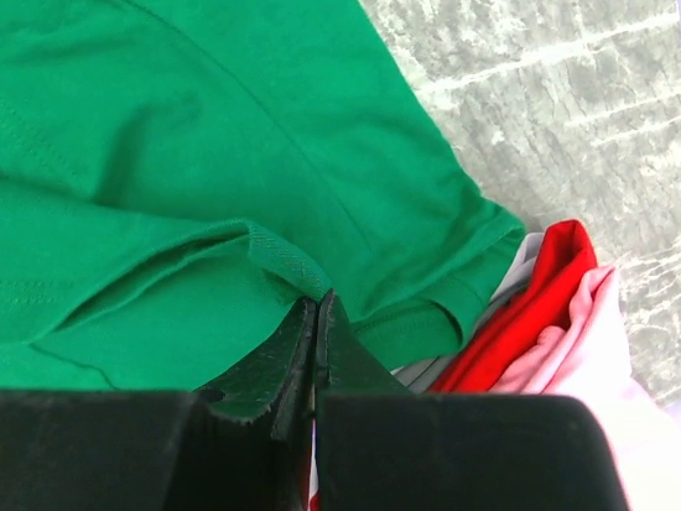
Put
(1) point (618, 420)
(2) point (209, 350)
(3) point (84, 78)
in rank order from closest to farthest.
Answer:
1. (3) point (84, 78)
2. (2) point (209, 350)
3. (1) point (618, 420)

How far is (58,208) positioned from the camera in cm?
20.0

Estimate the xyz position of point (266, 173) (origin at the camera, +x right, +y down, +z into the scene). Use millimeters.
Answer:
(-35, -39, 229)

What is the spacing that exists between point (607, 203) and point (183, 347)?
0.272m

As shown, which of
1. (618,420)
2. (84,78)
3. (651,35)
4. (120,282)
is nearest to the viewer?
(84,78)

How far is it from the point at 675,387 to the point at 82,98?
49.4 cm

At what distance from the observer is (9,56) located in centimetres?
17.9

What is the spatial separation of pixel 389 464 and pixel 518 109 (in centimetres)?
26.8

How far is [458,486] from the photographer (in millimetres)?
30

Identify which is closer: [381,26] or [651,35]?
[381,26]

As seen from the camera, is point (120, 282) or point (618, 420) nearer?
point (120, 282)

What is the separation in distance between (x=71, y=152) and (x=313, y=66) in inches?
4.27

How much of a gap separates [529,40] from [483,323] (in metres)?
0.150

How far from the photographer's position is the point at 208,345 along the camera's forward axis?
243 millimetres

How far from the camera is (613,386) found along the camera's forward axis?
29.7 centimetres

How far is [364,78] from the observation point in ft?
0.735

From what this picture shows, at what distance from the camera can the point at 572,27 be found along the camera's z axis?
256 mm

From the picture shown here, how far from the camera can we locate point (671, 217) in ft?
1.113

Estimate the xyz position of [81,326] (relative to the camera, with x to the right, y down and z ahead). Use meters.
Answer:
(-0.116, 0.032, 0.217)

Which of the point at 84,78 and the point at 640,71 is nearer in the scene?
the point at 84,78

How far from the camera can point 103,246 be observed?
0.207 m

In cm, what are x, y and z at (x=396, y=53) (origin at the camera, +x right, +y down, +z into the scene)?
(2.7, -9.6, 22.9)

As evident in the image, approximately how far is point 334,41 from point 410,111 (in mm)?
50
